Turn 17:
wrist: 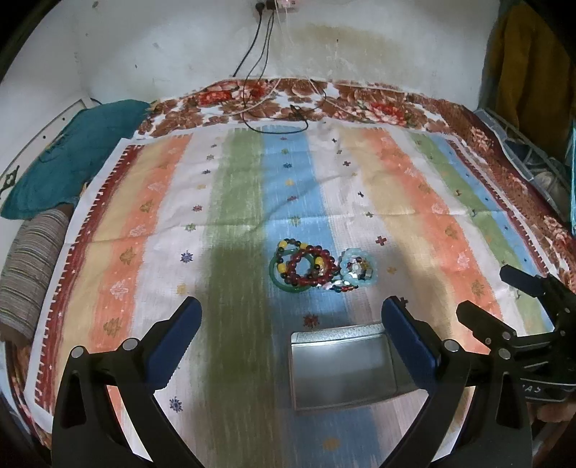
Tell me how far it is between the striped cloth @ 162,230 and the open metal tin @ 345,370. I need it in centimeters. 38.7cm
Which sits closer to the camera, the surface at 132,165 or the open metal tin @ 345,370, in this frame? the open metal tin @ 345,370
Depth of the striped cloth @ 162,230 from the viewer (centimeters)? 36.9cm
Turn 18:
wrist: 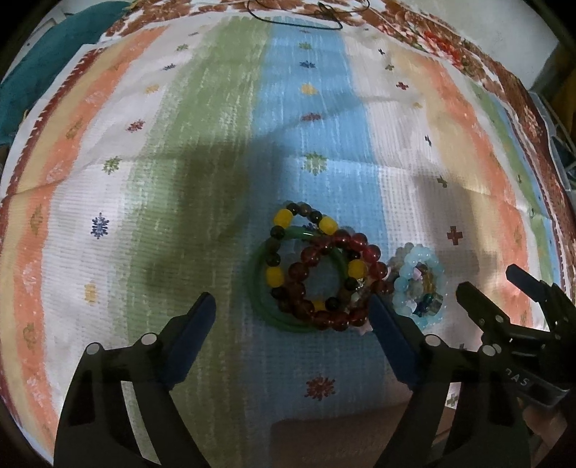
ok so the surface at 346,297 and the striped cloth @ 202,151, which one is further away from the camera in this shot the striped cloth @ 202,151
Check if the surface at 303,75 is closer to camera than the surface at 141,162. no
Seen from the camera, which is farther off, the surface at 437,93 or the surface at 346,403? the surface at 437,93
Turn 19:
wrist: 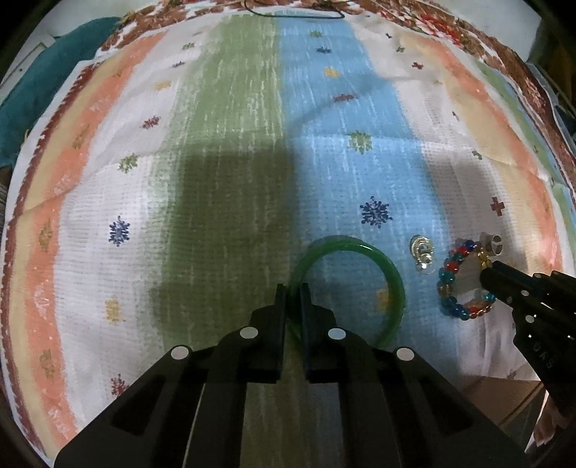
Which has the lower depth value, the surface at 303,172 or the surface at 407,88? the surface at 303,172
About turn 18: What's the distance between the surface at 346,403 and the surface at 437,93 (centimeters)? 46.4cm
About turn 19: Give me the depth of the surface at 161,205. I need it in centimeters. 13.7cm
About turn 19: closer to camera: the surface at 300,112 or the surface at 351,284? the surface at 351,284
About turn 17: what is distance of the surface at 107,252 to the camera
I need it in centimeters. 33.1cm
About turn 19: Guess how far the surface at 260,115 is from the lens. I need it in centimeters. 16.5cm
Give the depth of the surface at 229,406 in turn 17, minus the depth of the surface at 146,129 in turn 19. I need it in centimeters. 4.3cm
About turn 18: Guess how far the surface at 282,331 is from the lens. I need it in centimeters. 14.3cm
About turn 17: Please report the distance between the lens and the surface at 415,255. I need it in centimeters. 35.1cm
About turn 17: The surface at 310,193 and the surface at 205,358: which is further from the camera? the surface at 310,193
